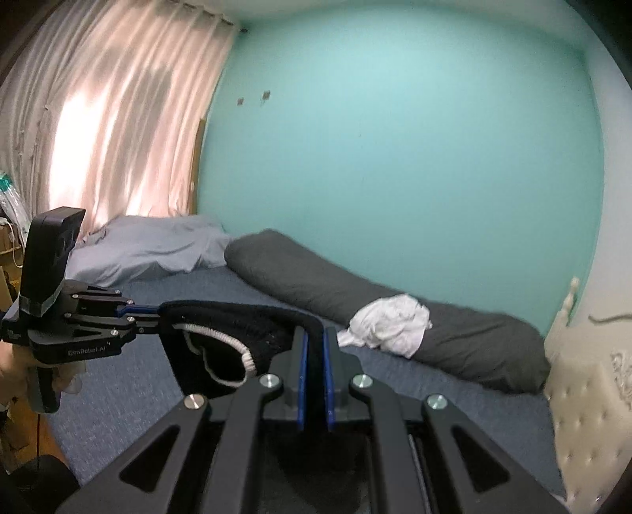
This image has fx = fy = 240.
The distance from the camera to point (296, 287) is 1.140 metres.
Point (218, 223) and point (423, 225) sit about 1.425 metres from each other.
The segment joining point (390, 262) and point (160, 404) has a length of 1.177 metres.
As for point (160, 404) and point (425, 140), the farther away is point (425, 140).
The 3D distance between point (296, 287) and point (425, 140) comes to 0.997 metres.
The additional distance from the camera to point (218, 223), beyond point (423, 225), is 0.614 metres.
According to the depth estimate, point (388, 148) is 1.122 metres from the camera.
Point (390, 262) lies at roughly 1.231 metres from the camera.
